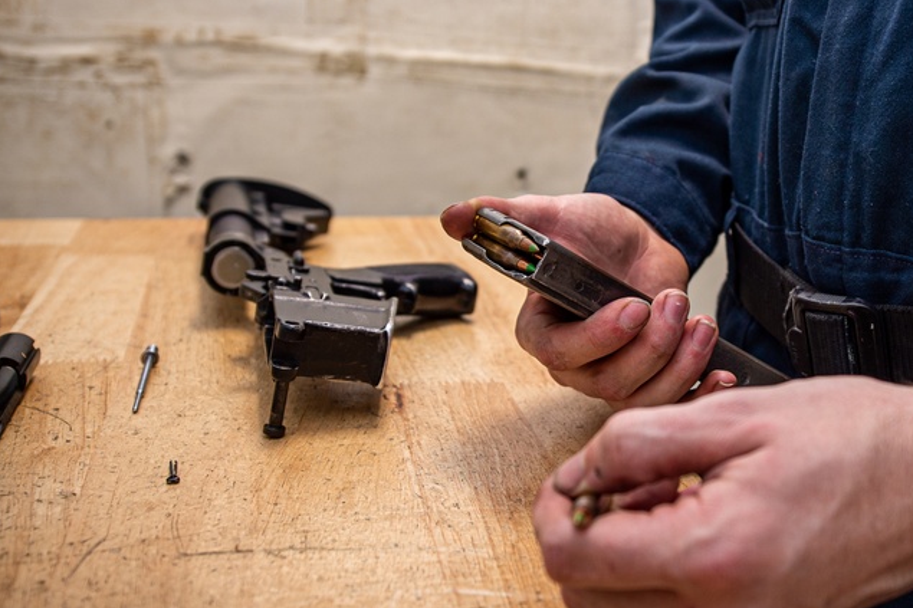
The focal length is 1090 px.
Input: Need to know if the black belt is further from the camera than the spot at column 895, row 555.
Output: yes
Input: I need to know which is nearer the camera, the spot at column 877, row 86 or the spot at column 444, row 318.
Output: the spot at column 877, row 86
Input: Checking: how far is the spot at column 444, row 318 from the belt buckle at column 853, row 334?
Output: 33.6 centimetres
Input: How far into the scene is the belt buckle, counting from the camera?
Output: 57.6 centimetres
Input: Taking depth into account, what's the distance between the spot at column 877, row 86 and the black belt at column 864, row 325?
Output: 12.3 centimetres
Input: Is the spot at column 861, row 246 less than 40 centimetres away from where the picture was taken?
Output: no
